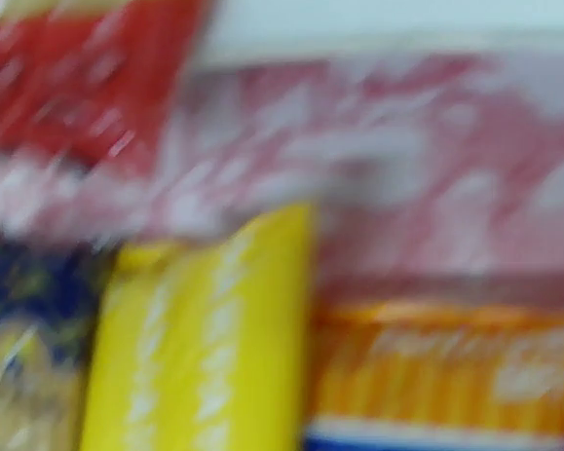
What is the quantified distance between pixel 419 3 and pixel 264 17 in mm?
71

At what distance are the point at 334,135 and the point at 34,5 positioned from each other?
17.6cm

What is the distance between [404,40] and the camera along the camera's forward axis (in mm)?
243

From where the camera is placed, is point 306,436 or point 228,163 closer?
point 306,436

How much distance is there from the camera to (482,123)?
11.35 inches

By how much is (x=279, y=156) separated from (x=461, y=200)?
9.8 centimetres

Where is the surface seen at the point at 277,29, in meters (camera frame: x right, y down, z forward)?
(-0.003, -0.085, 0.274)

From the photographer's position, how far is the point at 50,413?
0.311 metres

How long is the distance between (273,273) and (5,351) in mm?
175

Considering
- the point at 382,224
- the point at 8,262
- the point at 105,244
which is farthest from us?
the point at 105,244

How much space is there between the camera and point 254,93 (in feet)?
1.157

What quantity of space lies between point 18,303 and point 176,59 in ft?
0.513

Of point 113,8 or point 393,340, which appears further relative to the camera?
point 113,8

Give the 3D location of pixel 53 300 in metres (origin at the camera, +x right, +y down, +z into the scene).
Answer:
(-0.121, 0.037, 0.326)

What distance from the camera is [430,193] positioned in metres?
0.290

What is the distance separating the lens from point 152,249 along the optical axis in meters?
0.336

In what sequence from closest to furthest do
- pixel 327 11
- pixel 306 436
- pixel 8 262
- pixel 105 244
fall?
pixel 306 436 → pixel 327 11 → pixel 8 262 → pixel 105 244

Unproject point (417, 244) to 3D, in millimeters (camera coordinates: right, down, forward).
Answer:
(60, 8, 286)

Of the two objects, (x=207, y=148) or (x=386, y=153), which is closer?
(x=386, y=153)

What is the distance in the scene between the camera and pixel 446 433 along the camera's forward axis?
0.685 feet

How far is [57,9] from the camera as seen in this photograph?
304 millimetres

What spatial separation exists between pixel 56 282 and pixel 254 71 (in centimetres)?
15.7

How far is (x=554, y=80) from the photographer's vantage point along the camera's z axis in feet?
0.912
